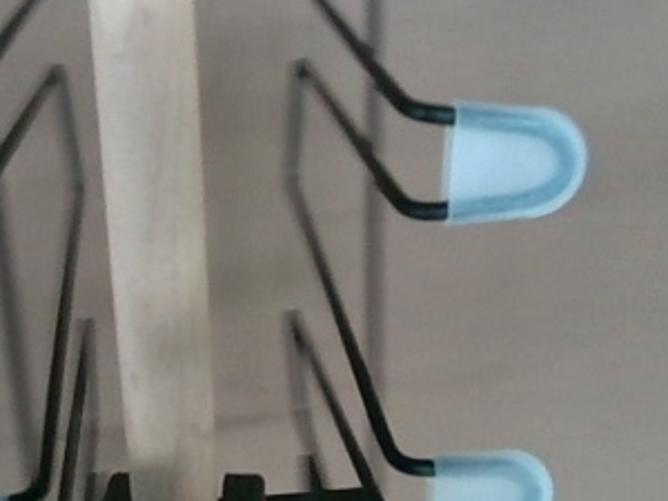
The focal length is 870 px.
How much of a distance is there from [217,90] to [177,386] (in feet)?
0.885

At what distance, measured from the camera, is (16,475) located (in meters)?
0.452

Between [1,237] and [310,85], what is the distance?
0.164 m

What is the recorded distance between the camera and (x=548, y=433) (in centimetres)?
46.6

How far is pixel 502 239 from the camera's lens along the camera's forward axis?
420mm

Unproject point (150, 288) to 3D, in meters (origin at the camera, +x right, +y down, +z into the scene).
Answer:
(-0.027, 0.005, 0.123)

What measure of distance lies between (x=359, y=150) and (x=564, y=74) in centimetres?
9.6

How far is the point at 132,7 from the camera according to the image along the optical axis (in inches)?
4.35

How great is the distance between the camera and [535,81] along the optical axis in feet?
1.284

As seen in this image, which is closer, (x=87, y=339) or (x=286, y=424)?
(x=87, y=339)

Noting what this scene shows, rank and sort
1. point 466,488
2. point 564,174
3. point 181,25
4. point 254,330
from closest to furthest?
point 181,25
point 564,174
point 466,488
point 254,330

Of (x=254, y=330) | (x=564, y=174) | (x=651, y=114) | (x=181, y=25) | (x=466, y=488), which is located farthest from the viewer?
(x=254, y=330)

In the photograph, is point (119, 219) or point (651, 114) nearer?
point (119, 219)

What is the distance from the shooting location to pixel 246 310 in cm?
42.4

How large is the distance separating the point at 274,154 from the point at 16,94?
4.73 inches

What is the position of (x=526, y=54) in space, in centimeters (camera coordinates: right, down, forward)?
(8.4, -8.7, 38.6)

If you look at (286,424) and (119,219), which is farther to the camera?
(286,424)

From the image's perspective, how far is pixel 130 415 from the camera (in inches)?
5.15

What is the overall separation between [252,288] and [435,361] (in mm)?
100

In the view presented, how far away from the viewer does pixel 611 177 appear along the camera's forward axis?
1.352ft

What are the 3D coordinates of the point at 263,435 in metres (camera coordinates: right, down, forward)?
(-0.037, 0.096, 0.454)

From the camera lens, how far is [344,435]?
42.6 cm

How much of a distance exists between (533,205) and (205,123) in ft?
0.868
